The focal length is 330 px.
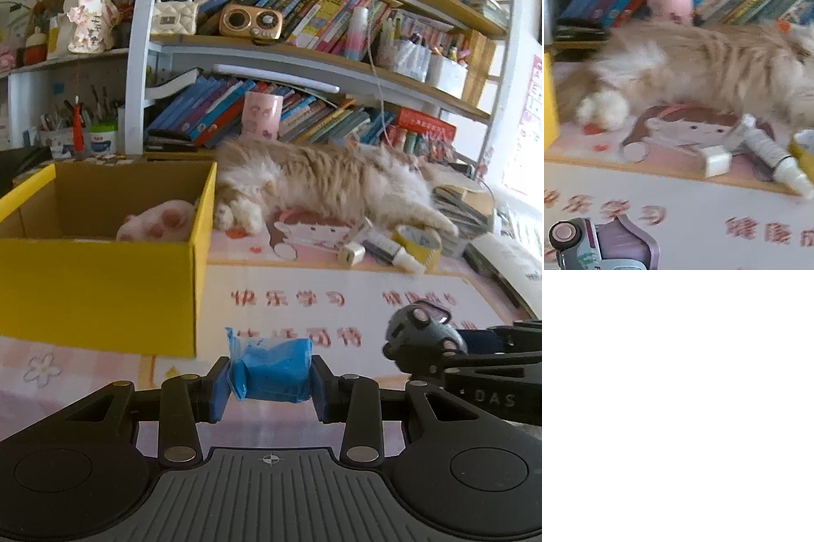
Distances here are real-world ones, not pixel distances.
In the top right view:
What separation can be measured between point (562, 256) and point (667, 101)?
413 millimetres

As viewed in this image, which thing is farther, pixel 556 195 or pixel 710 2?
pixel 710 2

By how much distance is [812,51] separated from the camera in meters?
0.503

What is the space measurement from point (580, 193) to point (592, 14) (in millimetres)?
545

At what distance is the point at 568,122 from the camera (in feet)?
1.502

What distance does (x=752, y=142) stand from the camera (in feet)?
1.269

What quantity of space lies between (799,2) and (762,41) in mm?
246

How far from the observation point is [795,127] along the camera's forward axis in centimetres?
48.4

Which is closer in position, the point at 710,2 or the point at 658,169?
the point at 658,169

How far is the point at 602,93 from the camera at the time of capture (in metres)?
0.458

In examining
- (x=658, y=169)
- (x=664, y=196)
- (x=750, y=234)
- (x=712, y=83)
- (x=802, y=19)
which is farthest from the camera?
(x=802, y=19)

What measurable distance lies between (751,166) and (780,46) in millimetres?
218

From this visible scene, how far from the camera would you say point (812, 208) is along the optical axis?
33.5 cm

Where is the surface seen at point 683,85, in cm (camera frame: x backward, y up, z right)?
(-50.6, 7.4, 0.9)

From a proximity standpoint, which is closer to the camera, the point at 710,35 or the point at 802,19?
the point at 710,35

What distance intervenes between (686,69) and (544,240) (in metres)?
0.326

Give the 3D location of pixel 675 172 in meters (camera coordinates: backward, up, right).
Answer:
(-0.370, -0.041, -0.004)

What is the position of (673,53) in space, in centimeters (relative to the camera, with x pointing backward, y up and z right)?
(-50.2, 12.4, -0.6)

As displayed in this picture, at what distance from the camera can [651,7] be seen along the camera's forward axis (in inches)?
25.65

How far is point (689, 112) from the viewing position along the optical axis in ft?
1.645

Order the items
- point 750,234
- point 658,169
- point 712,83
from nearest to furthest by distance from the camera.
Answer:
1. point 750,234
2. point 658,169
3. point 712,83

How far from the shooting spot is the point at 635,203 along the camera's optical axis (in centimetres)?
32.2

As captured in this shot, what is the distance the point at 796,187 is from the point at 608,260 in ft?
0.884
